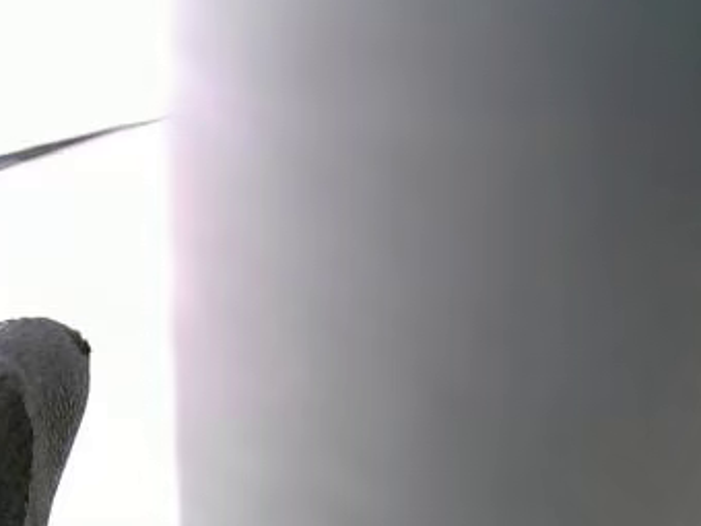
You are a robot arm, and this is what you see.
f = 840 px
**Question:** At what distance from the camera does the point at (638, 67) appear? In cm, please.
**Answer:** roughly 8.9 centimeters

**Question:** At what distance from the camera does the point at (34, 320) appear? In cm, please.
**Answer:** roughly 10.1 centimeters

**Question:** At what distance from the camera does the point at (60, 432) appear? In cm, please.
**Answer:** roughly 8.1 centimeters

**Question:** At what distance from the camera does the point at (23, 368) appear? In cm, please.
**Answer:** roughly 7.2 centimeters

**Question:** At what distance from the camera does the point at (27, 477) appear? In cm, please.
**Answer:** roughly 6.7 centimeters

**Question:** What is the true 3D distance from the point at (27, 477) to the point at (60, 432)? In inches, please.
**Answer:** roughly 0.6 inches

